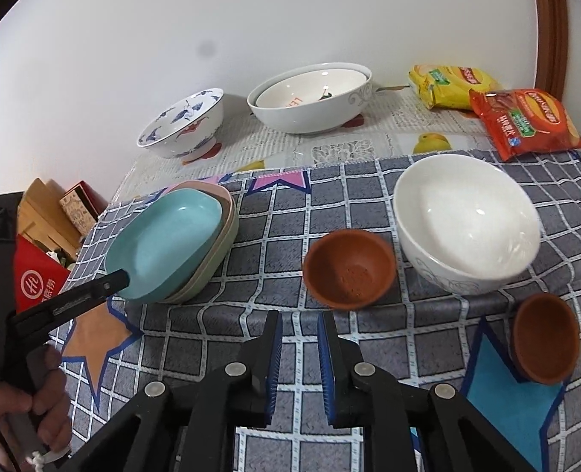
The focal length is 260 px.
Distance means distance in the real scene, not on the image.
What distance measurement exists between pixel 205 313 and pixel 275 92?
383 mm

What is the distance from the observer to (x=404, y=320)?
6.74 inches

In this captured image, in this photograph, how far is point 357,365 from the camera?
7.6cm

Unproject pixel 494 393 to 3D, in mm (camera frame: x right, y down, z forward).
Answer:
(147, 111, 120)

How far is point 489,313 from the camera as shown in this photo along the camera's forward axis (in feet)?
0.507

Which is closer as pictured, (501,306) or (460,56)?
(501,306)

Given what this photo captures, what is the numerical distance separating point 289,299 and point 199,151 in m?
0.337

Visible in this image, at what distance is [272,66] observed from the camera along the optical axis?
428 mm

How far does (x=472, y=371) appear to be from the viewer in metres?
0.138

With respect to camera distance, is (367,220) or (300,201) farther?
(300,201)

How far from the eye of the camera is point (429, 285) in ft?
0.625

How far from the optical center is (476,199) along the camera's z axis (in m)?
0.189

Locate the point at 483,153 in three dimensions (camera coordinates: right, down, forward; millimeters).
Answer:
(240, -109, 255)

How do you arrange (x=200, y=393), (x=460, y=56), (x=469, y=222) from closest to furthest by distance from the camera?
1. (x=200, y=393)
2. (x=469, y=222)
3. (x=460, y=56)

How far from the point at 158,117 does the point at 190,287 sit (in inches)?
16.18

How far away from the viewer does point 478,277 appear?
127 millimetres

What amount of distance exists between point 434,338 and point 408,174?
0.427 feet

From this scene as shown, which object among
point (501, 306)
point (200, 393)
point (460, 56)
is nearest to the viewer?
point (200, 393)

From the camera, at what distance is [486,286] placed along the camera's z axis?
130 mm

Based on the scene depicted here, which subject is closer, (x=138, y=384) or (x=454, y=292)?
(x=454, y=292)

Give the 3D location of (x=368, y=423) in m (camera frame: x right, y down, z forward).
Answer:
(0.020, 0.049, 0.055)

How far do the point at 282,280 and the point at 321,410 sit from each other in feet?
0.391

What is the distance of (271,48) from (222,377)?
51.4 cm
